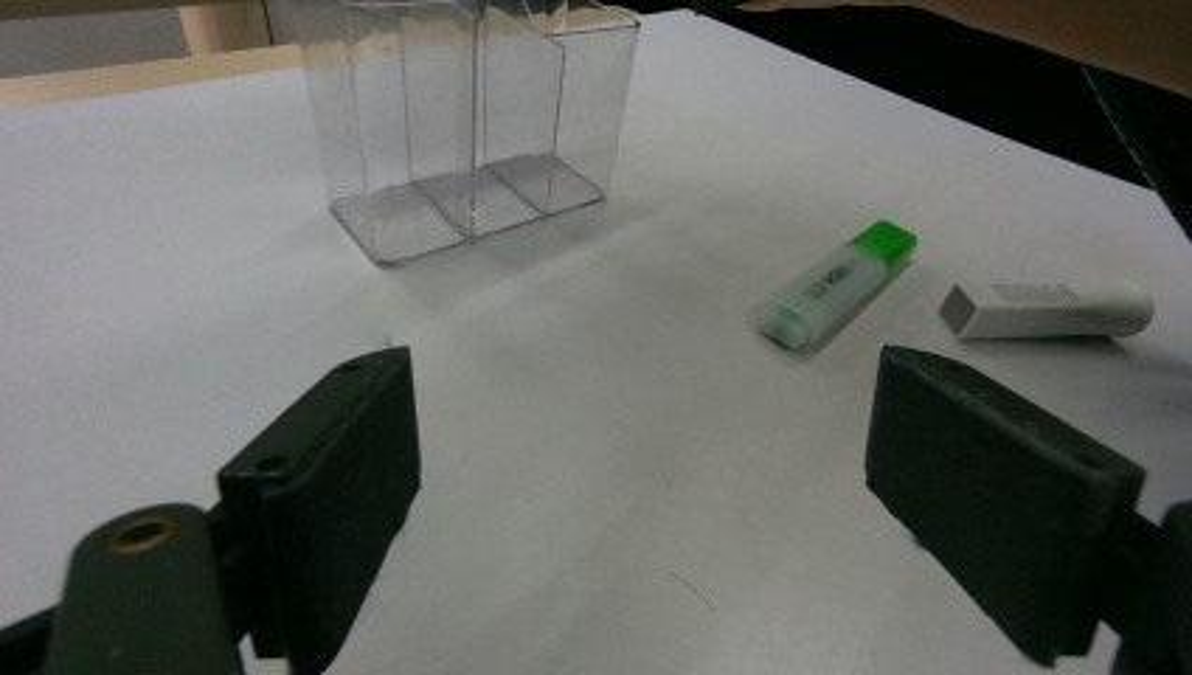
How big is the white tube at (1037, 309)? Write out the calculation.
Actual size ≈ 9.7 cm
Edge pixels: (940, 309), (1154, 309)
Size in pixels = 1154 - 940 = 214 px
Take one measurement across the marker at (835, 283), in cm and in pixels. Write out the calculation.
Actual size ≈ 2.7 cm
Edge pixels: (820, 262), (857, 311)
Size in pixels = sqrt((857 - 820)^2 + (311 - 262)^2) = 61 px
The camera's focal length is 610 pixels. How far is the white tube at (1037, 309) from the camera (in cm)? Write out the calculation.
Depth = focal length * actual size / size in pixels = 610 * 9.7 / 214 = 27.6 cm
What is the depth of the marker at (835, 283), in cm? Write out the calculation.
Depth = focal length * actual size / size in pixels = 610 * 2.7 / 61 = 27.0 cm
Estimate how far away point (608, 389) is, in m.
0.219
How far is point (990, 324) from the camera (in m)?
0.262
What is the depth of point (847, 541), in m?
0.187
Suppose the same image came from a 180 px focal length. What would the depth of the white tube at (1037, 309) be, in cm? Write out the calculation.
Depth = focal length * actual size / size in pixels = 180 * 9.7 / 214 = 8.2 cm
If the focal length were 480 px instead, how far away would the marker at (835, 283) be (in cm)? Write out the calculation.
Depth = focal length * actual size / size in pixels = 480 * 2.7 / 61 = 21.2 cm
